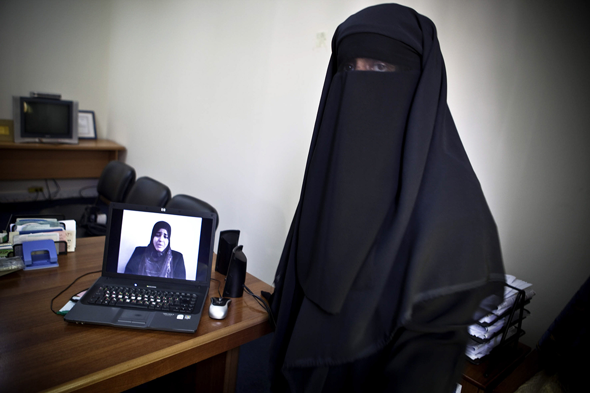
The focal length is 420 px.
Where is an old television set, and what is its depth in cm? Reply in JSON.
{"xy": [44, 119], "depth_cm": 374.7}
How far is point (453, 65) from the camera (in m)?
1.561
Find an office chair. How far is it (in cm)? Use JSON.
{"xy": [106, 194], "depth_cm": 285.5}
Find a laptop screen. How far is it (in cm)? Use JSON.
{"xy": [159, 243], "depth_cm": 135.7}
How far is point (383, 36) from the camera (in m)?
1.087
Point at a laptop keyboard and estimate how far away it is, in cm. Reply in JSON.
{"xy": [144, 298], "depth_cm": 127.4}
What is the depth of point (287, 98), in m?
2.255
